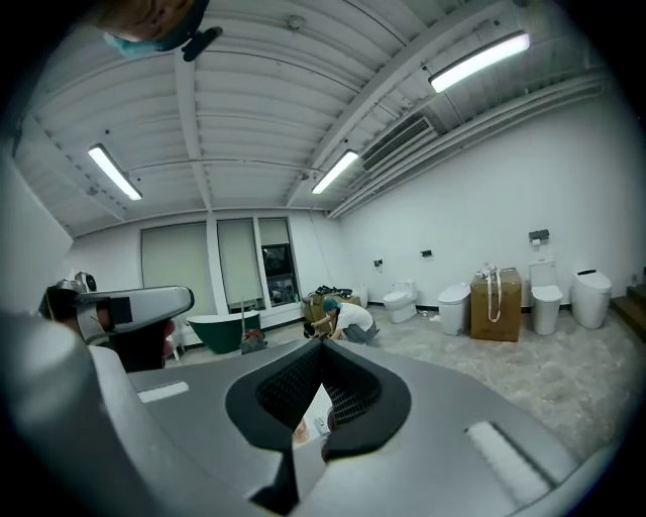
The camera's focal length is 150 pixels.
distance the spot at pixel (x=267, y=126) and the person near (x=342, y=319)
Report lengths in metres.
About 2.26 m, straight-line.
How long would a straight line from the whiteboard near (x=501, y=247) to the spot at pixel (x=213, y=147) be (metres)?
The camera can't see the whiteboard from here.
I'd like the distance from the camera to the spot at pixel (x=351, y=328). Report lengths in metres.
It's about 1.61 m away.
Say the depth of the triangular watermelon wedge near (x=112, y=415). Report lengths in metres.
I don't see the triangular watermelon wedge anywhere in the frame.
I want to know how far the spot at pixel (x=299, y=168) is from the camera. Report lengths in metres.
Around 1.87 m.
For the log: distance between the spot at pixel (x=423, y=250) and the green tub near (x=227, y=331) (metres)?
I get 3.27 m.
